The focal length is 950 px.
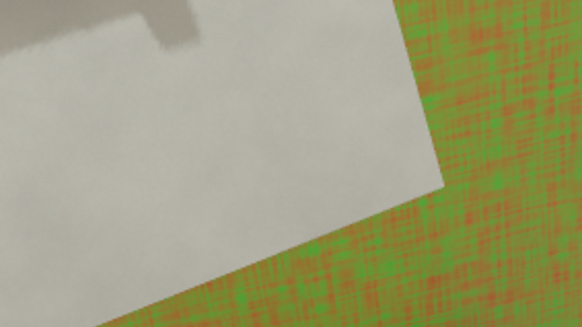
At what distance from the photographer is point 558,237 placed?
50.4 cm

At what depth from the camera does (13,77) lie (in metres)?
0.406

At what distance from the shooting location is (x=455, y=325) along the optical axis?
514 millimetres

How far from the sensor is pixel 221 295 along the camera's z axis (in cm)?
47.5

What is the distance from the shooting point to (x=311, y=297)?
1.597 feet
